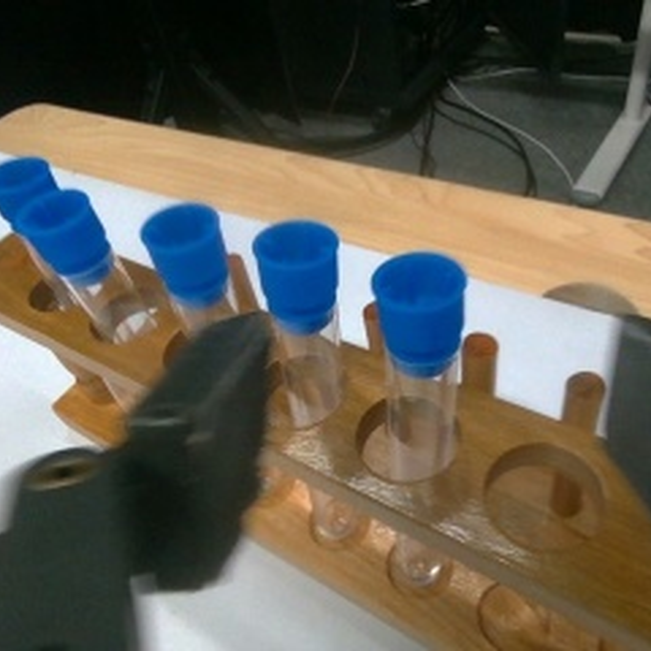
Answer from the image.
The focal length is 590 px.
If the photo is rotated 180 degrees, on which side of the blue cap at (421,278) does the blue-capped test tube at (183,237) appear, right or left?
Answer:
right
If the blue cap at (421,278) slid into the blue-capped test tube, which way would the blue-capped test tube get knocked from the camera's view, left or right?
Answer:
left
